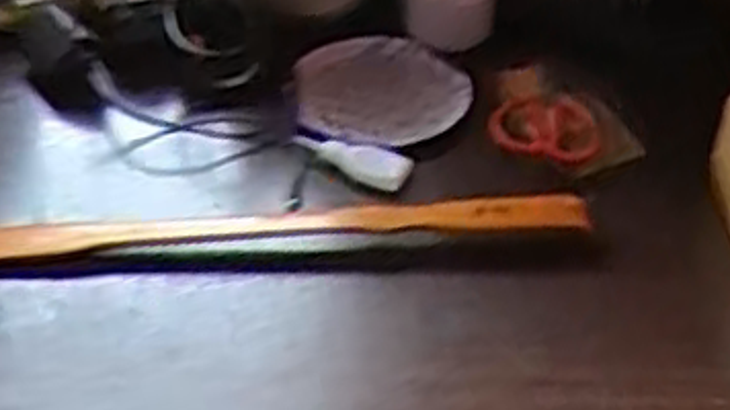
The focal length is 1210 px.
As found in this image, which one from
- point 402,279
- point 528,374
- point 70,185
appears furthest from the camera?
point 70,185

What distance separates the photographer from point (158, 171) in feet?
2.98

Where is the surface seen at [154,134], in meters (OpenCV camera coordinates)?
(-0.157, -0.053, 0.921)

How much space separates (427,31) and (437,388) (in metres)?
0.34

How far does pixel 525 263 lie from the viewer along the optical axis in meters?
0.82

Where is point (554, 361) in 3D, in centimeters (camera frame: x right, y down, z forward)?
(11.8, 9.8, 75.3)

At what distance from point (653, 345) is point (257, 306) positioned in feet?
0.84

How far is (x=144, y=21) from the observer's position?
920mm

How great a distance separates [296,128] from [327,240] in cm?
11.7

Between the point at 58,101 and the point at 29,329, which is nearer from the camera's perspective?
the point at 29,329

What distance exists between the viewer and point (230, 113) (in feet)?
3.06

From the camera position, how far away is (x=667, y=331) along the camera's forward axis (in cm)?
77.3

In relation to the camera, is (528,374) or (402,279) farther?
(402,279)

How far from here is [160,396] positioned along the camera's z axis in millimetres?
726

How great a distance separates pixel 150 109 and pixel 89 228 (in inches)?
5.81

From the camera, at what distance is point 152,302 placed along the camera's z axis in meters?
0.79

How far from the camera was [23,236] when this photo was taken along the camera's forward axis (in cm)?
80.3

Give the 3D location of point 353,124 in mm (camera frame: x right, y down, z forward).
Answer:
(-8, -60, 897)

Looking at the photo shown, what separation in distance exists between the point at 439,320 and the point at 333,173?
0.18 metres

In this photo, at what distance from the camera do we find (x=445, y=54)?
3.227 feet

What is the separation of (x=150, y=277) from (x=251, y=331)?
0.09 m

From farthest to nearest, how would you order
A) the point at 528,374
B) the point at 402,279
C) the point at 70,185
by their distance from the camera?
the point at 70,185 → the point at 402,279 → the point at 528,374

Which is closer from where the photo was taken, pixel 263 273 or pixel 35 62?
pixel 263 273
